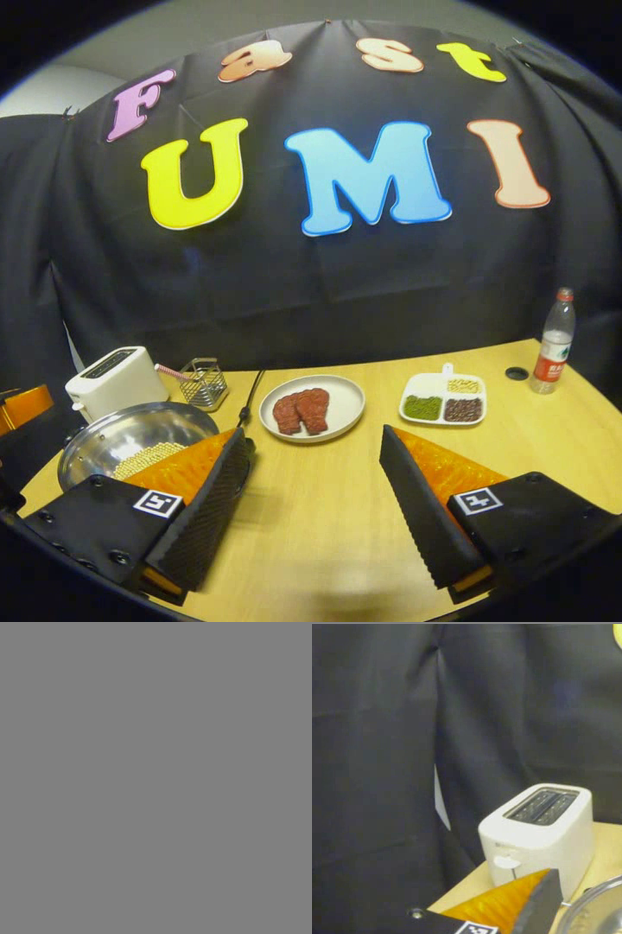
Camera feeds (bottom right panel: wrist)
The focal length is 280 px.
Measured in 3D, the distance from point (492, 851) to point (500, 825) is 4.8 centimeters.
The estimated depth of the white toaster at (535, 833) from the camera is 37.6 centimeters.
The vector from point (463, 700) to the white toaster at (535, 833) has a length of 55.3 centimeters.
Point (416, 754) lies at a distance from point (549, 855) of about 55.2 centimeters.
